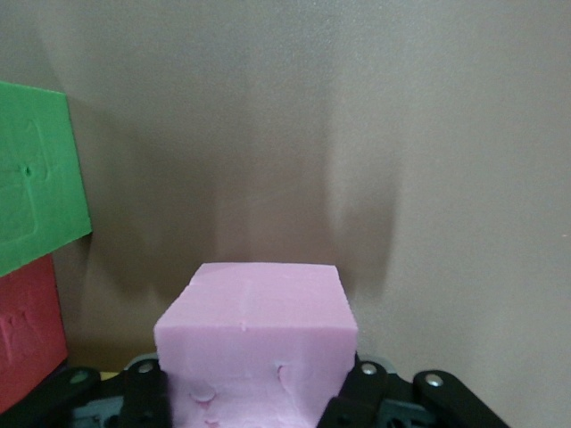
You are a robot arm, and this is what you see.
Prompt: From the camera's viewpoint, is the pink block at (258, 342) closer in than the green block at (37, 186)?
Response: Yes.

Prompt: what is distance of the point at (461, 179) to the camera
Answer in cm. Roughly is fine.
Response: 15

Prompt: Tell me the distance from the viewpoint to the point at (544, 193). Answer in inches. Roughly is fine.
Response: 6

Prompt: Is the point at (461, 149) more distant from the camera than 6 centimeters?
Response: Yes.

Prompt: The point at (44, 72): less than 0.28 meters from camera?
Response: Yes.

